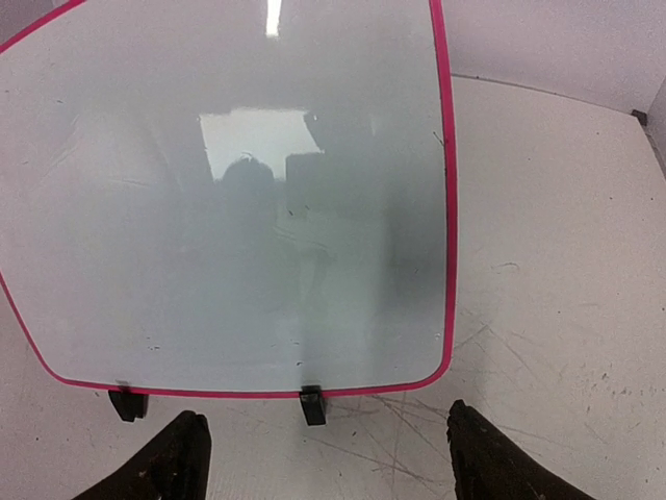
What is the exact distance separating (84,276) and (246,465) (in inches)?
7.19

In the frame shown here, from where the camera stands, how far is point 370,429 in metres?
0.244

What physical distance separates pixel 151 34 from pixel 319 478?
12.03 inches

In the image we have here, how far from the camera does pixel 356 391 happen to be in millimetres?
237

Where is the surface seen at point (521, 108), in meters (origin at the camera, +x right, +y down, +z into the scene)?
(0.266, -0.192, 0.411)

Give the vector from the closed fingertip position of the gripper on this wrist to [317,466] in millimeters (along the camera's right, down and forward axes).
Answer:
(-8, 108, 139)

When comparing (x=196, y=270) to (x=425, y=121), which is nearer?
(x=425, y=121)

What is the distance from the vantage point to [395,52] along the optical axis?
0.496ft

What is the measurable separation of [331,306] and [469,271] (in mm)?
153

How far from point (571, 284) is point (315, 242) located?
0.818 feet

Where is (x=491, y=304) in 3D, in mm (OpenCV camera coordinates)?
(140, 46, 280)

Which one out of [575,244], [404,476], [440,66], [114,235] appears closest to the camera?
[440,66]

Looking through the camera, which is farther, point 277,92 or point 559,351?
point 559,351

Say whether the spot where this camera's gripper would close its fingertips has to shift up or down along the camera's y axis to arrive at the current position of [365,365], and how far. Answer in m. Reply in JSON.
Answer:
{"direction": "down", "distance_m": 0.024}

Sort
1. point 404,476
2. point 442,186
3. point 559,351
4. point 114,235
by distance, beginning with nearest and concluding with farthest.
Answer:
point 442,186
point 114,235
point 404,476
point 559,351

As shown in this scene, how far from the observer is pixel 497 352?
25.9cm

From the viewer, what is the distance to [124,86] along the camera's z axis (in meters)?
0.162

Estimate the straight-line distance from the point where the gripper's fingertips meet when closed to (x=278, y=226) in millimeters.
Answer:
118

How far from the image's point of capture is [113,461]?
0.785ft

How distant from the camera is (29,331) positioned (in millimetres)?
237

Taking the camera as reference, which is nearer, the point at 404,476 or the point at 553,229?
the point at 404,476

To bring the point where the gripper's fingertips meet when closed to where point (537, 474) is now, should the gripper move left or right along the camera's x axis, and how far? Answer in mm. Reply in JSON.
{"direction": "right", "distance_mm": 41}

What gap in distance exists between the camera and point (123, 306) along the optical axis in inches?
8.53

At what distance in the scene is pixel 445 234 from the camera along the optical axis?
0.187 meters

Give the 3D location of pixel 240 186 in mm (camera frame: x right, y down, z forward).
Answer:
(-44, -33, 182)

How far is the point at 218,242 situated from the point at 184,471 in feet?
0.443

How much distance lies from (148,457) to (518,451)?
0.273 ft
